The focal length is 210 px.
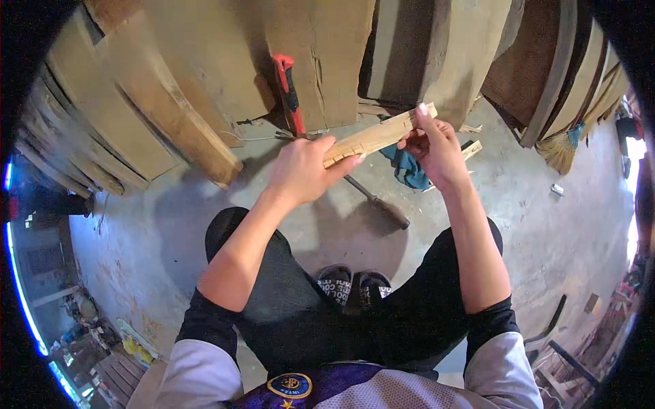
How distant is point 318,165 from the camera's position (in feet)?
0.904

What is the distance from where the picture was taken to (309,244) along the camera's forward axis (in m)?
0.692

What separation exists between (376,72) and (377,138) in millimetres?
374

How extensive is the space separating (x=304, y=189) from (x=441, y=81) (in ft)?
1.453

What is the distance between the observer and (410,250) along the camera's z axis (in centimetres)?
66.7

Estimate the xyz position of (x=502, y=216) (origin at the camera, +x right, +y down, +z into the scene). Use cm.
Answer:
(65.5, 3.3, 61.6)

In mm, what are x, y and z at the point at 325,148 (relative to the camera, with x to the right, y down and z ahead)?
(-10, -81, 279)

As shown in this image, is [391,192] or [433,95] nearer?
[433,95]

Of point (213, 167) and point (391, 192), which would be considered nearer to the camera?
point (213, 167)

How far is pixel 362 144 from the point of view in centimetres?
28.0

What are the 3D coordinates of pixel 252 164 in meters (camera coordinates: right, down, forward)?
(-0.290, -0.158, 0.713)

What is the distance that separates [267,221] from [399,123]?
224 millimetres

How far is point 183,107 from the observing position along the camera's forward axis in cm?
36.1

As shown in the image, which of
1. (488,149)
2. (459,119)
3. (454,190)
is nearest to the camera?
(454,190)

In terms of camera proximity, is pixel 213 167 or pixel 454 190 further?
pixel 213 167

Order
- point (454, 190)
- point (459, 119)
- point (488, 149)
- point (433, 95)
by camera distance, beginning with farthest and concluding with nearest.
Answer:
point (488, 149), point (459, 119), point (433, 95), point (454, 190)

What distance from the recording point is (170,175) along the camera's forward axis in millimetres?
728

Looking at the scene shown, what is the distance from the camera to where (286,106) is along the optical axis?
1.728 ft

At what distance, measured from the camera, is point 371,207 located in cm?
66.2

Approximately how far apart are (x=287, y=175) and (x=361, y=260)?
1.612 ft

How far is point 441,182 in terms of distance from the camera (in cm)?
26.9

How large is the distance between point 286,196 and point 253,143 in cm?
51.1

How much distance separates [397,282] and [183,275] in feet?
3.015
